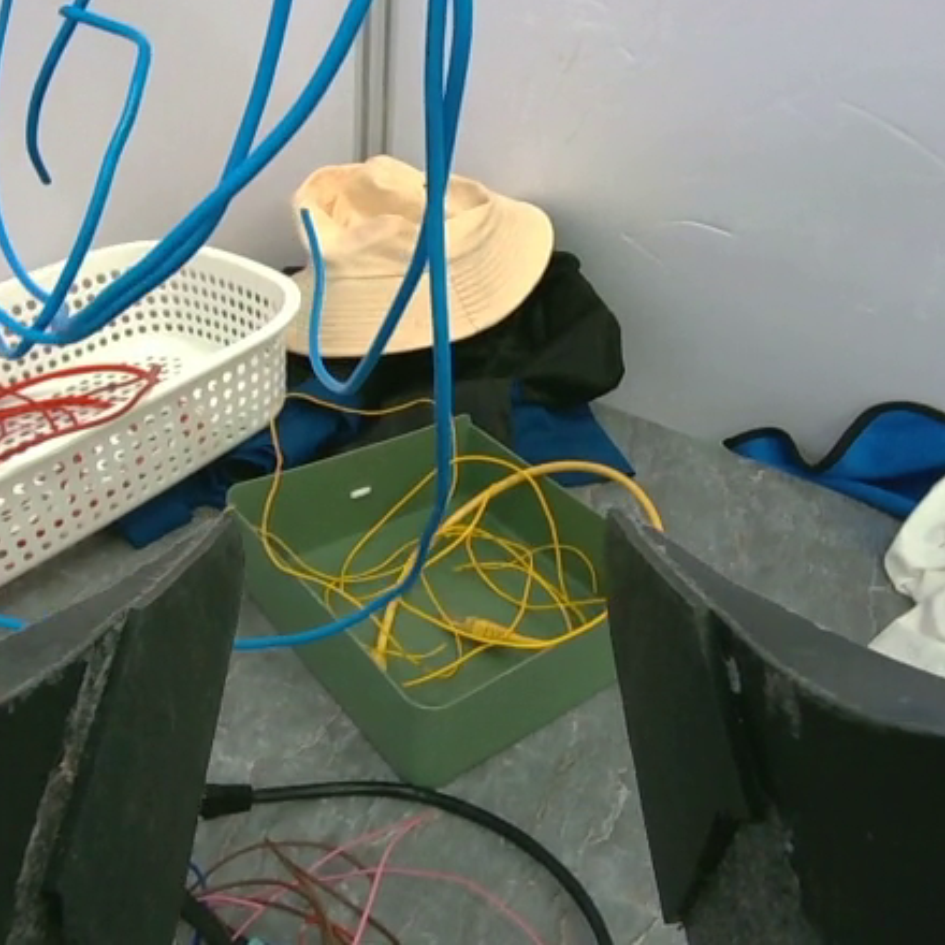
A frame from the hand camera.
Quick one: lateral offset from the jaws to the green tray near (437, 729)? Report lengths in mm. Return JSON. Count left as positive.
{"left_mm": -3}
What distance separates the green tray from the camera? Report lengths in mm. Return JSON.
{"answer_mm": 377}
